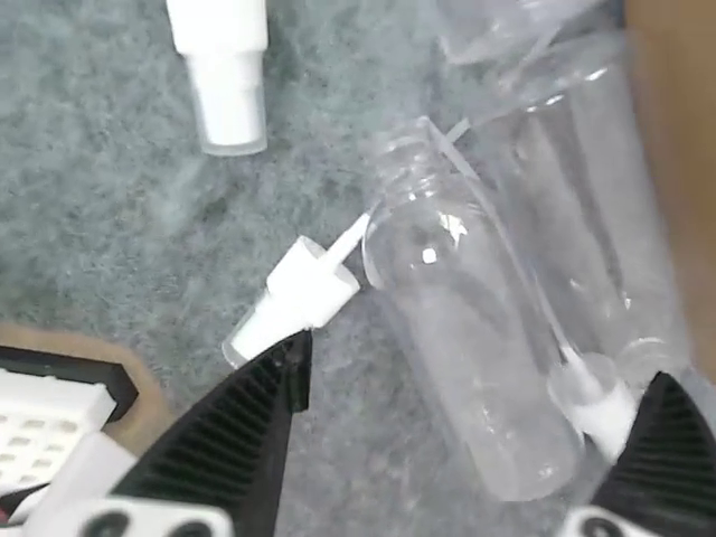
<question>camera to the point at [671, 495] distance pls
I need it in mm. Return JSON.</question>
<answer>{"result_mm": 79}</answer>
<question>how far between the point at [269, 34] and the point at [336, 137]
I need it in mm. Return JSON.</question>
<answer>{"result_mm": 33}</answer>
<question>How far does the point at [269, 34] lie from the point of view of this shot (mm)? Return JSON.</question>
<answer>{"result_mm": 142}</answer>
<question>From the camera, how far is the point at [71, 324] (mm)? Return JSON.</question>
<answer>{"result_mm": 167}</answer>
